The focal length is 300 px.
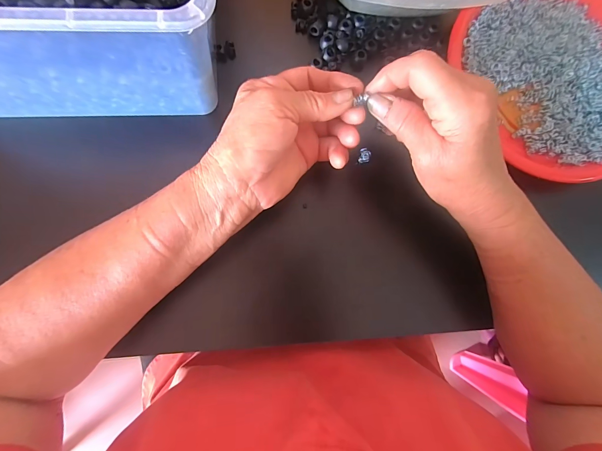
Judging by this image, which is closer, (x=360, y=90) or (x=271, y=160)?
(x=271, y=160)

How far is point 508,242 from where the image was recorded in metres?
0.22

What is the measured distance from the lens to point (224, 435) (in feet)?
0.63

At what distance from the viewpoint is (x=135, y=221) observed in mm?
201

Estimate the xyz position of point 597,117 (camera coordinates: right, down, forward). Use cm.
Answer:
(31.4, -11.5, 31.8)

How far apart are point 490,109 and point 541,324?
6.91 inches

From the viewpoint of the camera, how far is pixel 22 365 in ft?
0.62

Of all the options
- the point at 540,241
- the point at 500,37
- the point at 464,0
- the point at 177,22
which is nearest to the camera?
the point at 177,22

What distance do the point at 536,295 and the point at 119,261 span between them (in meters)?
0.30

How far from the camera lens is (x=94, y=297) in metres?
0.20

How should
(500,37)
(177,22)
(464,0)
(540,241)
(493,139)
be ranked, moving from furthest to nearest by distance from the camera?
(500,37) → (464,0) → (540,241) → (493,139) → (177,22)

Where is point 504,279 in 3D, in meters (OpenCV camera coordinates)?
(0.163, 0.043, 0.241)

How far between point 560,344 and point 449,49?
28.8cm

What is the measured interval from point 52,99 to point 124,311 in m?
0.19

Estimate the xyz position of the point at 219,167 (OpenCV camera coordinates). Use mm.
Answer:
(-55, -39, 202)

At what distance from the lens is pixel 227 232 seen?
0.22 m

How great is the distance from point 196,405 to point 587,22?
52.9cm

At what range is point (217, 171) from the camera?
20.1 cm

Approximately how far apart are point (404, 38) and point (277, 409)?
366 mm

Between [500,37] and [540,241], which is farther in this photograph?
[500,37]

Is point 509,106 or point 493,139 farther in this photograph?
point 509,106

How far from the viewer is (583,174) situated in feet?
1.00

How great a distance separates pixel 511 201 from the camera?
0.22 m
